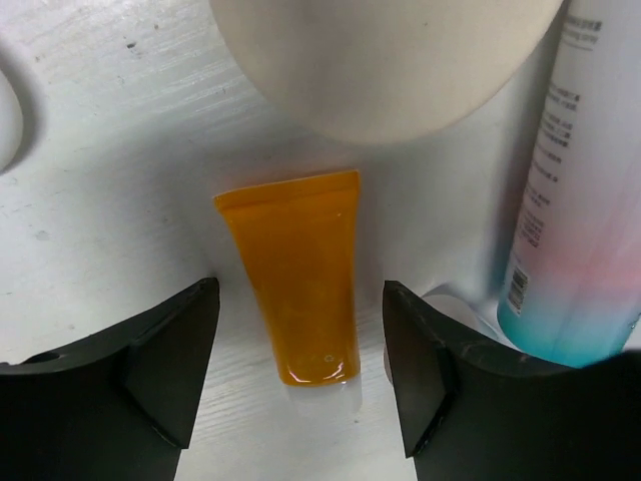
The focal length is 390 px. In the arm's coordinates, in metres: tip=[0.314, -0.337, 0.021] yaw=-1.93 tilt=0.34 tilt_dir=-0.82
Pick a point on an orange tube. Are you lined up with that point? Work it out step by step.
Orange tube: at (298, 280)
Where the gripper would land: (298, 288)
Error right in the image ~ -0.001 m
Error up in the image ~ 0.011 m
Image right, in the arm's axes = (cos(yaw), sin(yaw)) = (cos(-1.93), sin(-1.93)) = (-0.352, -0.936)
Image up, in the arm's axes = (-sin(yaw), cos(yaw)) = (0.936, -0.352)
Move = error right * image right + error up * image up = -0.001 * (-0.352, -0.936) + 0.011 * (0.936, -0.352) = (0.011, -0.003) m
New position = tip + move = (0.314, -0.337) + (0.011, -0.003) = (0.325, -0.340) m
Length of the move = sqrt(0.011**2 + (-0.003)**2) = 0.011 m
Lined up (within 0.02 m)? 0.011 < 0.02, so yes
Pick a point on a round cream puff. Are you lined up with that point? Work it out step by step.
Round cream puff: at (382, 61)
Where the gripper would land: (298, 288)
Error right in the image ~ 0.022 m
Error up in the image ~ 0.080 m
Image right, in the arm's axes = (cos(yaw), sin(yaw)) = (cos(-1.93), sin(-1.93)) = (-0.352, -0.936)
Image up, in the arm's axes = (-sin(yaw), cos(yaw)) = (0.936, -0.352)
Move = error right * image right + error up * image up = 0.022 * (-0.352, -0.936) + 0.080 * (0.936, -0.352) = (0.067, -0.049) m
New position = tip + move = (0.314, -0.337) + (0.067, -0.049) = (0.381, -0.386) m
Length of the move = sqrt(0.067**2 + (-0.049)**2) = 0.083 m
Lined up (within 0.02 m)? 0.083 >= 0.02, so no
